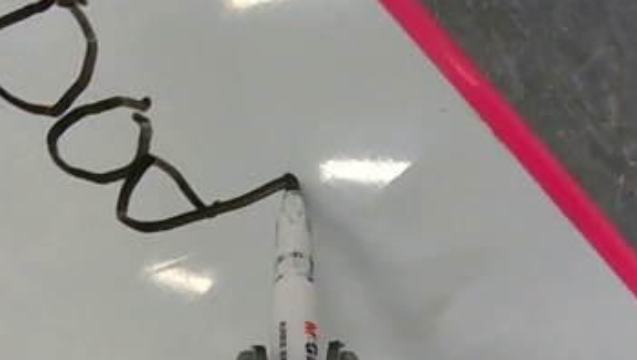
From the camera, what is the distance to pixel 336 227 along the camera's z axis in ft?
0.619

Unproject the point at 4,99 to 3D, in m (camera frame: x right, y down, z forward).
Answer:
(-0.081, -0.020, 0.207)

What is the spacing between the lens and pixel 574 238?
0.173 metres

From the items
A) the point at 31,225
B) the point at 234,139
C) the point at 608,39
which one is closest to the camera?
the point at 234,139

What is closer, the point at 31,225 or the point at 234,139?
the point at 234,139

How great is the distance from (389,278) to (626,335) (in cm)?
5.5

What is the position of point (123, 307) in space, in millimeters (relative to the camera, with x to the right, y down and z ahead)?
(-53, 35, 213)

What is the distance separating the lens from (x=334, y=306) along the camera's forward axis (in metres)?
0.194

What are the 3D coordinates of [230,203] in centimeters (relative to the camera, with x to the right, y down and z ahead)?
(-2.2, 0.6, 19.6)

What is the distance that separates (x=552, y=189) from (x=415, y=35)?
0.044 m

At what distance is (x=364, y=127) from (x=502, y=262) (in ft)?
0.144

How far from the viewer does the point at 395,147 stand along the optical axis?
0.591 ft

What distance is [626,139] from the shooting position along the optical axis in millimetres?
430

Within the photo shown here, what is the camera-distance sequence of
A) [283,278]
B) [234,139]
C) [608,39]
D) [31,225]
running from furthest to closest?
[608,39] > [31,225] > [234,139] > [283,278]

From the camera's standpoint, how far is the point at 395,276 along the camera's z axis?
188 mm

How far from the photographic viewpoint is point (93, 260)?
0.212m

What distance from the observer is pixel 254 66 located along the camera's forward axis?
185 millimetres

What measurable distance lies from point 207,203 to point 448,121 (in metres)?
0.063

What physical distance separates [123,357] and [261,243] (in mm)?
58

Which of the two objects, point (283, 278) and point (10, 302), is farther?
point (10, 302)

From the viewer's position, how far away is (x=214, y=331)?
0.207 meters

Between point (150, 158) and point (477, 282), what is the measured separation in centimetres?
8.6
